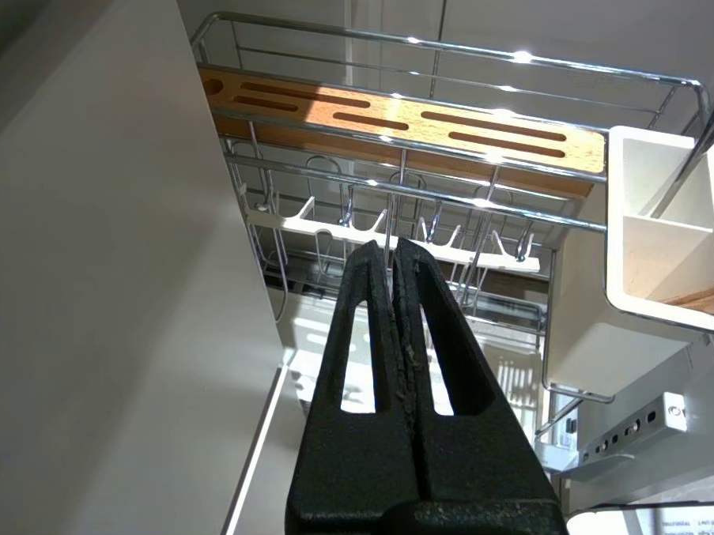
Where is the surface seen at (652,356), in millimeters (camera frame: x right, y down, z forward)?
(226, 68, 395)

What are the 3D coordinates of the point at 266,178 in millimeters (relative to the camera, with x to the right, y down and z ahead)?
(-85, -82, 468)

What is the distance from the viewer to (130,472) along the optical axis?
0.686 feet

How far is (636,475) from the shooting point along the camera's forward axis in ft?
1.906

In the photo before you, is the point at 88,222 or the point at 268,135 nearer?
the point at 88,222

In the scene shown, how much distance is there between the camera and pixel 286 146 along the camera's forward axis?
451mm

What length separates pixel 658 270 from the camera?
392 millimetres

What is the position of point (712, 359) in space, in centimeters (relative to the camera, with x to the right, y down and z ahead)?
(32.8, 8.6, 47.7)

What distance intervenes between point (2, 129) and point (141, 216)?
2.77 inches

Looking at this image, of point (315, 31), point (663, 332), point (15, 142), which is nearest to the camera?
point (15, 142)

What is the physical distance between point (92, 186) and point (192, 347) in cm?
12.0

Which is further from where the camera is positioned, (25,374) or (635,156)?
(635,156)

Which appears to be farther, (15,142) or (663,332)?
(663,332)

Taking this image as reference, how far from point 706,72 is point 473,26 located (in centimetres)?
23.9

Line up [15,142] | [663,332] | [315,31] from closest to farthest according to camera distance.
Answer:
1. [15,142]
2. [663,332]
3. [315,31]

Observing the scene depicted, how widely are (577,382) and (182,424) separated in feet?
1.179

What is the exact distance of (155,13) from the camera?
0.576ft

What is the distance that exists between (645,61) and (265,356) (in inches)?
18.85

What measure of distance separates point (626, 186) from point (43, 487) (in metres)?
0.439

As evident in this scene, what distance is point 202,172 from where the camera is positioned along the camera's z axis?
0.236 metres

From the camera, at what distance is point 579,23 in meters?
0.509

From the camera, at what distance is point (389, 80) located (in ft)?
1.999

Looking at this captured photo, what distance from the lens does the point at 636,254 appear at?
0.388m
